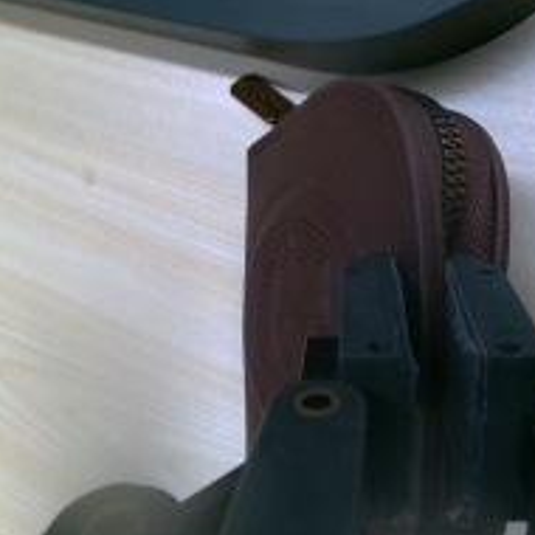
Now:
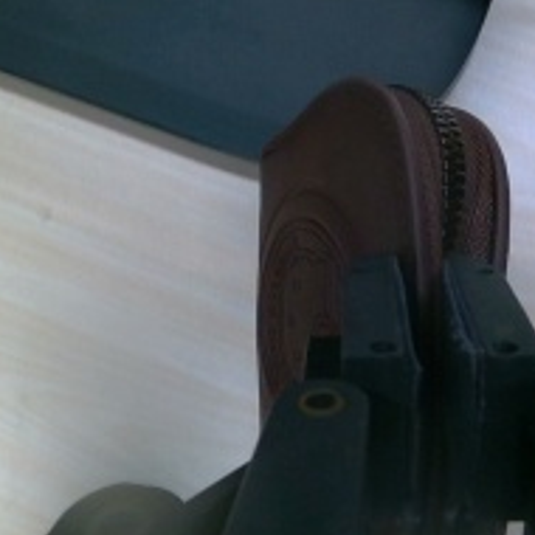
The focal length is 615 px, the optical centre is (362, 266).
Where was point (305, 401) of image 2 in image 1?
on the gripper
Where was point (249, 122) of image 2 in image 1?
[318, 18]
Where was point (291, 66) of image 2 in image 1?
out of view
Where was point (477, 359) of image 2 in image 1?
on the gripper
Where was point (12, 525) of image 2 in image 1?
out of view
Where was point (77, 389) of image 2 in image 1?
[125, 400]
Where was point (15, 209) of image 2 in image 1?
[58, 175]
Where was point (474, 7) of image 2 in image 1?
out of view
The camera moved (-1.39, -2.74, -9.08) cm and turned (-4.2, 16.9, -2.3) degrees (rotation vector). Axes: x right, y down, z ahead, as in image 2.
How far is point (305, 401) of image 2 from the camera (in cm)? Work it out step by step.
Match in image 1: it moves with the camera, so can't triangulate
Depth by eye ≈ 7.2 cm
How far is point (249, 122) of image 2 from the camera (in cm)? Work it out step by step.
Match in image 1: (318, 18)
Lens distortion: small
Corrected for the turn = (318, 18) rotated by (4.2, -16.9, 2.3) degrees = (133, -61)
Shift in y = -61 - 122 = -183 px
Pixels from centre = -61 - 266 = -327 px
Depth = (focal length × move down - pixels from centre × move ahead) / shift = (615 × (-2.74) - (-327) × (-9.08)) / (-183) = (-1685.1 - 2969.16) / (-183) = -4654.26 / (-183) = 25.4 cm
